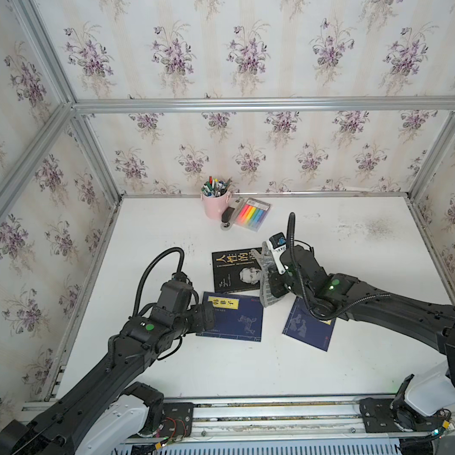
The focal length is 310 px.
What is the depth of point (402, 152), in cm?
114.1
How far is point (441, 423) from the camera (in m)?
0.716
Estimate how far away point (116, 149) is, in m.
1.115
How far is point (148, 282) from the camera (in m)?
0.634
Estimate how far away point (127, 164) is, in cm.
116.8
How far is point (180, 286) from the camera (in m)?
0.657
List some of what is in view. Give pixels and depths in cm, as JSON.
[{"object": "black portrait book", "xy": [233, 270], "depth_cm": 100.8}, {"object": "grey striped cleaning cloth", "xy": [263, 257], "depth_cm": 83.6}, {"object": "pens in cup", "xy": [215, 187], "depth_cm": 112.4}, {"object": "pink pen cup", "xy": [213, 206], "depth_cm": 112.6}, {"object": "aluminium mounting rail", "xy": [259, 420], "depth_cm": 76.3}, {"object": "colourful sticky notes pack", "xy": [251, 216], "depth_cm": 115.8}]
